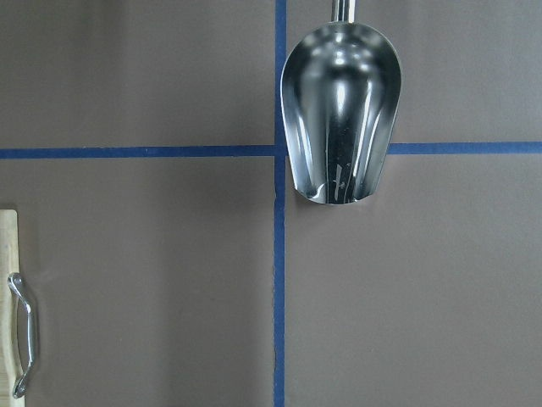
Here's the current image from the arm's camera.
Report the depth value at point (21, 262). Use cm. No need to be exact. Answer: approx. 39 cm
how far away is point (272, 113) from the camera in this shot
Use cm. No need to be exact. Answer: approx. 36 cm
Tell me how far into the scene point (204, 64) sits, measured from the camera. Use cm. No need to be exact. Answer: approx. 37 cm
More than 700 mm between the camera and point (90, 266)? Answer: no
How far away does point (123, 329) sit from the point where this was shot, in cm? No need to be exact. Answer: approx. 38 cm
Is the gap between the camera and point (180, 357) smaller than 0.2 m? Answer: no
